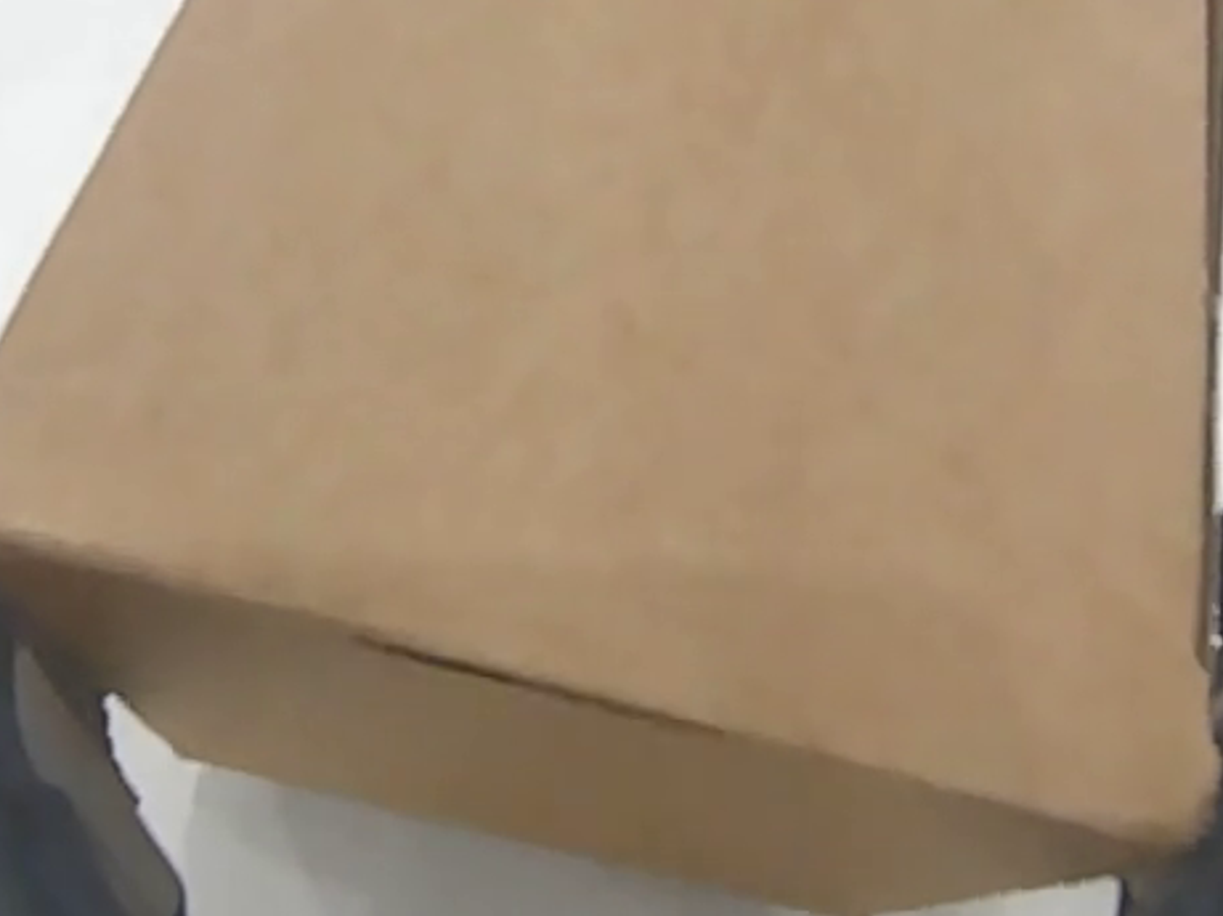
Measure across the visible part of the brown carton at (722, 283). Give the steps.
Real size ≈ 8.3 cm
Edge pixels: (168, 37), (1211, 500)
Apparent size = sqrt((1211 - 168)^2 + (500 - 37)^2) = 1141 px
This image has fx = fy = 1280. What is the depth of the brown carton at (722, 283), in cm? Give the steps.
Distance = focal length * real size / apparent size = 1280 * 8.3 / 1141 = 9.3 cm
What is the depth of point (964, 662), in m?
0.078
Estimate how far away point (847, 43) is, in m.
0.103
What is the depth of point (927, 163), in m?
0.097
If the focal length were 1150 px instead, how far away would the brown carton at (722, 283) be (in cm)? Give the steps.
Distance = focal length * real size / apparent size = 1150 * 8.3 / 1141 = 8.4 cm
